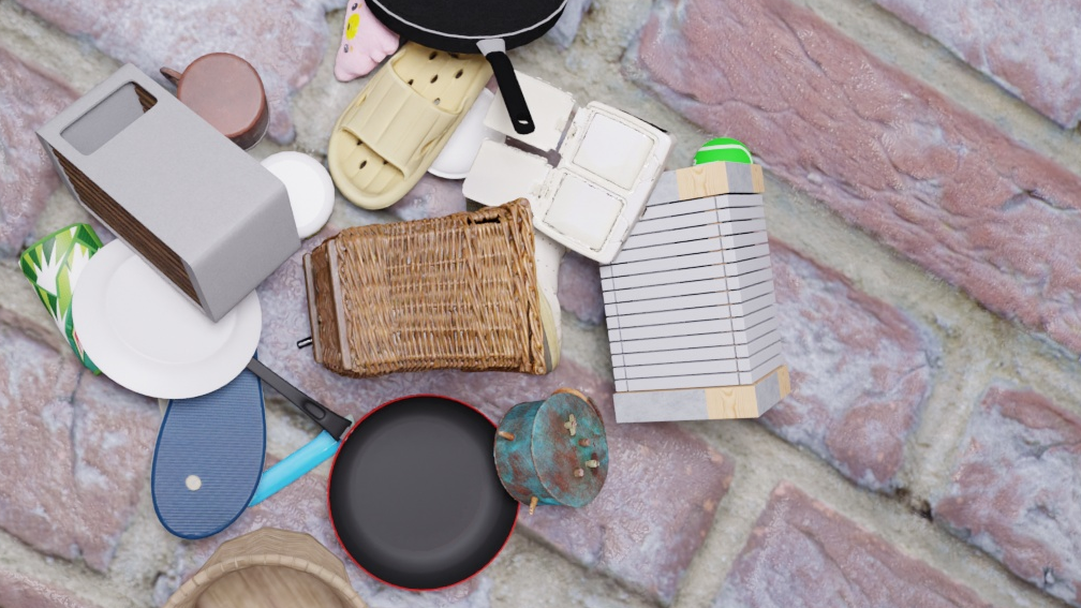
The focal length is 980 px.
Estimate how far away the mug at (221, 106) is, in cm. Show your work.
Opposite edges: (162, 67), (258, 141)
Real size ~ 12.6 cm
Size in the image = sqrt((258 - 162)**2 + (141 - 67)**2) = 121 px
Depth = focal length * real size / size in the image = 980 * 12.6 / 121 = 102.0 cm
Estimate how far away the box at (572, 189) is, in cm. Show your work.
Opposite edges: (484, 122), (646, 201)
Real size ~ 17.8 cm
Size in the image = sqrt((646 - 484)**2 + (201 - 122)**2) = 180 px
Depth = focal length * real size / size in the image = 980 * 17.8 / 180 = 96.9 cm
